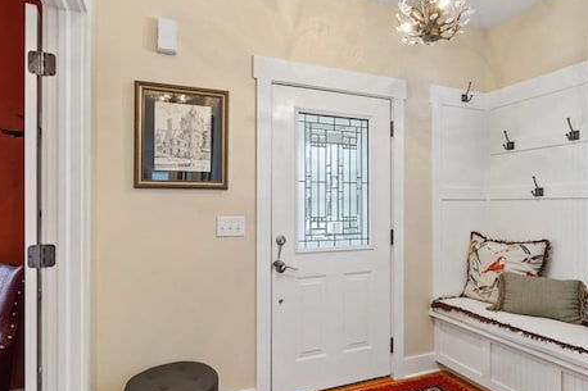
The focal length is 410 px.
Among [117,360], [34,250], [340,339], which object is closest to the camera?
[34,250]

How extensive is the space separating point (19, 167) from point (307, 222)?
5.70 ft

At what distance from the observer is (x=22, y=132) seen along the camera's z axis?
7.86 feet

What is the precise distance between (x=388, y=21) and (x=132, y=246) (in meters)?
2.27

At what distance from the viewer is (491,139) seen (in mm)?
3239

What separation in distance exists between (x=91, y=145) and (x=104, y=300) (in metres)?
0.81

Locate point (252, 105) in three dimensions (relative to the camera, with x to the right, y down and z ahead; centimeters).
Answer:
(-25, -55, 257)

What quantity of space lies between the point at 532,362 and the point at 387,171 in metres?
1.47

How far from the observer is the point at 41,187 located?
1.69 m

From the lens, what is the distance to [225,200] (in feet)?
8.16

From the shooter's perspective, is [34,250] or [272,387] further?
[272,387]

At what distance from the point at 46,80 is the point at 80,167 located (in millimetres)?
360

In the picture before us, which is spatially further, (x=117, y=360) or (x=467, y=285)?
(x=467, y=285)

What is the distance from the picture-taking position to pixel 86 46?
1810 millimetres

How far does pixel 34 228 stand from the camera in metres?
1.67

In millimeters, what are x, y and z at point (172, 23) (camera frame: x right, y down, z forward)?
(-668, -953, 2367)

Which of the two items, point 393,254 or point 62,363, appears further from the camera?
point 393,254

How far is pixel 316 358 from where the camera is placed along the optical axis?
2677mm

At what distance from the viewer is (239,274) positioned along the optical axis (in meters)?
2.51

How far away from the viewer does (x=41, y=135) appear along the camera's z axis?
170 centimetres

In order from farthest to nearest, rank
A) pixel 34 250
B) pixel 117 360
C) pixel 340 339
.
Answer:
pixel 340 339, pixel 117 360, pixel 34 250

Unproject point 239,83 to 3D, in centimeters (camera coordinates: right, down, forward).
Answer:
(-32, -67, 254)

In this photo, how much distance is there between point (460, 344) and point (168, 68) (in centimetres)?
258
